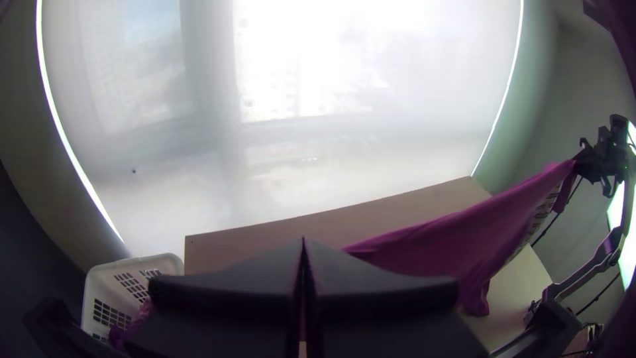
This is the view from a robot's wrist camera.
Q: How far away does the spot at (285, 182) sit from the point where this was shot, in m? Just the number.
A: 0.774
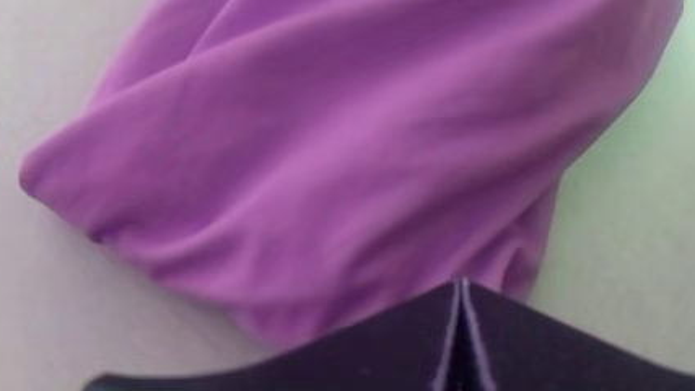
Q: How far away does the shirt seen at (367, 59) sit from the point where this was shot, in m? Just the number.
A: 0.165
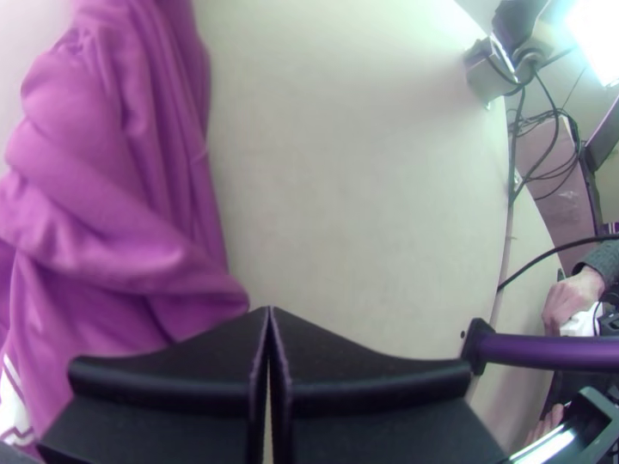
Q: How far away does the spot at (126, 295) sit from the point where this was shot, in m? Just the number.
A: 0.090
